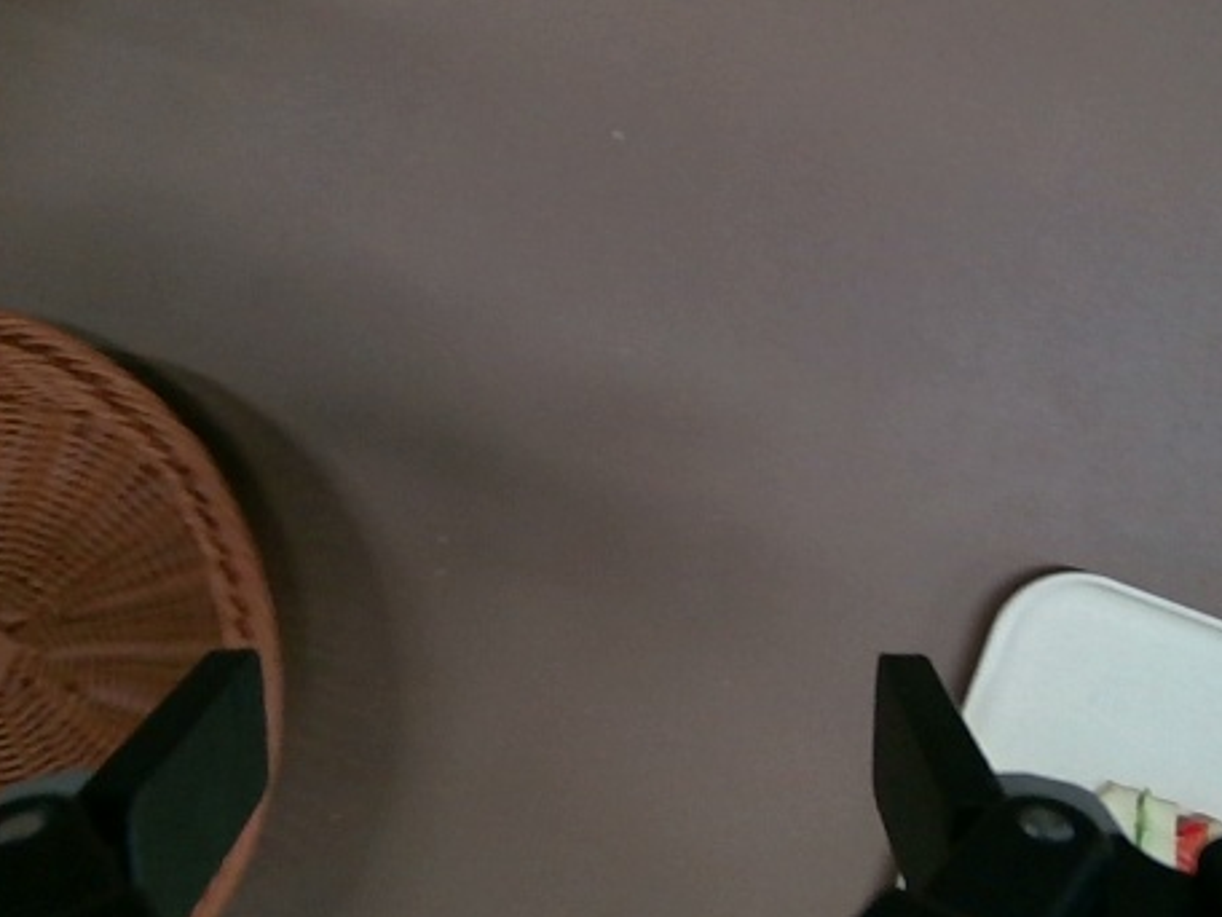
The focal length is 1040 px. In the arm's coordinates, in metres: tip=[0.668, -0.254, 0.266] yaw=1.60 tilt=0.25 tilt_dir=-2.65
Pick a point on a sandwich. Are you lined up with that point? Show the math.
Sandwich: pixel (1161, 821)
Where the gripper would land: (695, 497)
Error right in the image ≈ 0.177 m
Error up in the image ≈ -0.124 m
Image right, in the arm's axes = (cos(yaw), sin(yaw)) = (cos(1.60), sin(1.60)) = (-0.029, 1.000)
Image up, in the arm's axes = (-sin(yaw), cos(yaw)) = (-1.000, -0.029)
Move = error right · image right + error up · image up = 0.177 · (-0.029, 1.000) + (-0.124) · (-1.000, -0.029) = (0.119, 0.181) m
Goal = tip + move = (0.668, -0.254) + (0.119, 0.181) = (0.787, -0.073) m
Distance to move = √(0.119² + 0.181²) = 0.217 m
Lined up (within 0.02 m)? 0.217 ≥ 0.02, so no
